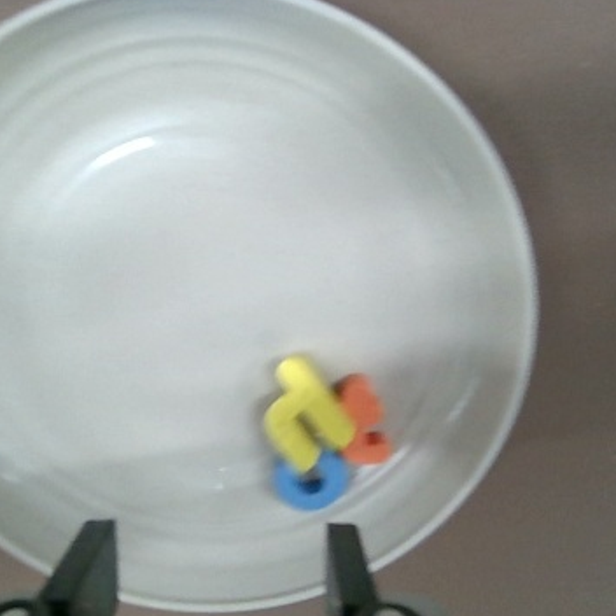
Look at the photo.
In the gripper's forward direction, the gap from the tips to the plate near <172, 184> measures 53mm.
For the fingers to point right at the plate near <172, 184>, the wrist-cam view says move up.
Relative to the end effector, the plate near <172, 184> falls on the left.
